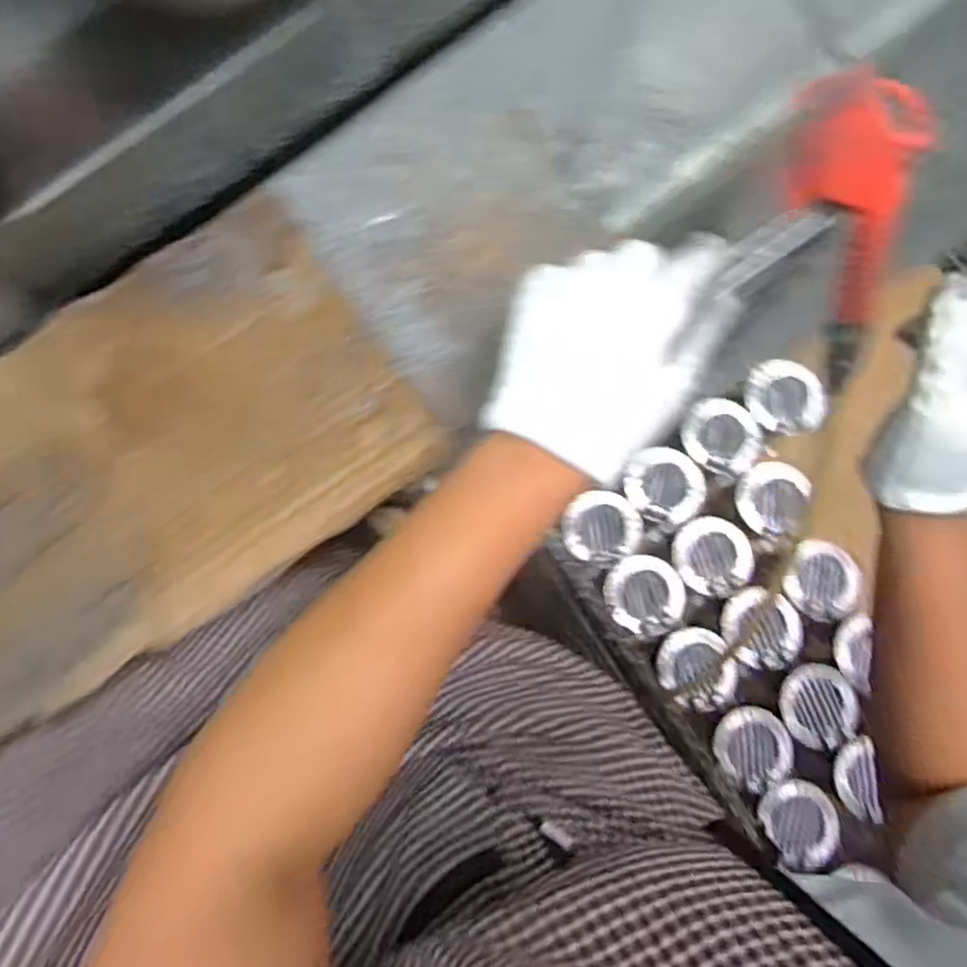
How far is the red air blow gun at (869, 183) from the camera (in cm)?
39.7
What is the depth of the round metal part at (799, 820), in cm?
83.6
